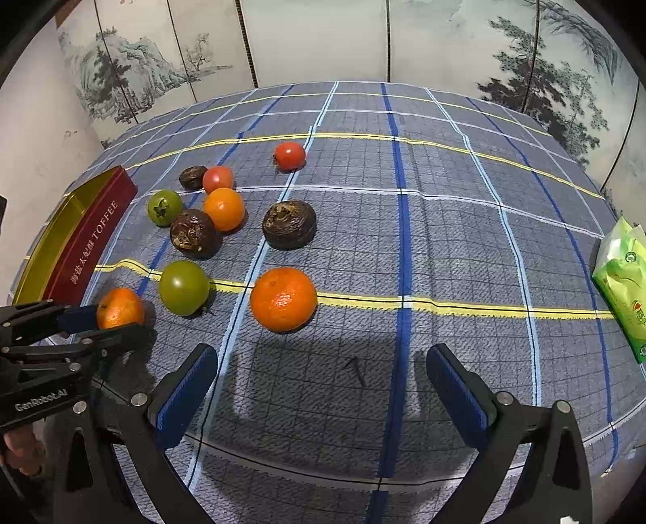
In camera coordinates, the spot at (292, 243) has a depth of 17.1 centimetres.
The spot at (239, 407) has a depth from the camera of 12.2 centimetres.
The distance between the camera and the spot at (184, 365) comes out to 8.1 centimetres.
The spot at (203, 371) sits 8.8 centimetres from the camera.
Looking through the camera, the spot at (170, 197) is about 19.7 centimetres away.
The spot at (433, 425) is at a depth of 10.5 centimetres.
